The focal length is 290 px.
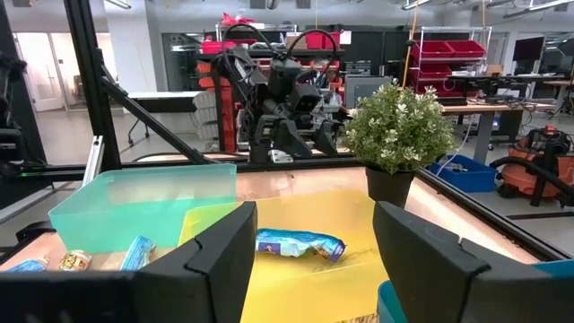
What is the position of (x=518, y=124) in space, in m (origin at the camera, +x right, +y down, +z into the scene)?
(2.676, -0.452, 3.344)

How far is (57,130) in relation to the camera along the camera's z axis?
3.37 metres

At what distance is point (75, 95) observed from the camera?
3.79m

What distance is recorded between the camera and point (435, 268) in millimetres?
69

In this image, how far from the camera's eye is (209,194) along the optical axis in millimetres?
587

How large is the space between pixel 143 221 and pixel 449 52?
15.765 feet

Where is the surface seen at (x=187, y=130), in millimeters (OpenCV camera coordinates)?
(-1295, -420, 3734)

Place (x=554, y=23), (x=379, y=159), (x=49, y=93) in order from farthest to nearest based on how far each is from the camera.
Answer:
(x=554, y=23)
(x=49, y=93)
(x=379, y=159)

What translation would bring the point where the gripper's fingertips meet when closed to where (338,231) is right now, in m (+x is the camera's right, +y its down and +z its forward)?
(0.067, 0.088, 0.340)

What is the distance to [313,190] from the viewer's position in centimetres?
61.4

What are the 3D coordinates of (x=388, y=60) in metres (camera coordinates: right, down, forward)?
(1.510, -1.546, 4.361)

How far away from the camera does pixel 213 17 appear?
14.846 ft

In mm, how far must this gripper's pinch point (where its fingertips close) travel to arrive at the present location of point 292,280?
162

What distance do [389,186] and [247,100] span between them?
0.36 meters

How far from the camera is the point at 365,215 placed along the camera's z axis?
40.9 cm

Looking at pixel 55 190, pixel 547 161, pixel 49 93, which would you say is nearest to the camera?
pixel 547 161

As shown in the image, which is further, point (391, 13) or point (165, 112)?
point (391, 13)

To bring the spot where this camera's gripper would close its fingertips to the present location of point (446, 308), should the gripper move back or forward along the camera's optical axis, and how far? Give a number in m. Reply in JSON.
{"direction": "back", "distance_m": 0.043}

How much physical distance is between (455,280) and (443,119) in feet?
1.47

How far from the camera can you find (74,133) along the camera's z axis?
11.068 ft

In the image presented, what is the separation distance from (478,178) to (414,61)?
2288 mm

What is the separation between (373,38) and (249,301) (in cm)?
465.8

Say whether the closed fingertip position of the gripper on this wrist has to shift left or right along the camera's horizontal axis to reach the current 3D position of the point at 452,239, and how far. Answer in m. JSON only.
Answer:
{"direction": "right", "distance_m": 0.031}

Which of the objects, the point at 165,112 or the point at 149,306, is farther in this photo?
the point at 165,112

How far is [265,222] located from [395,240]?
13.84 inches

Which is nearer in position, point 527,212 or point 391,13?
point 527,212

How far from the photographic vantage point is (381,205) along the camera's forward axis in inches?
3.96
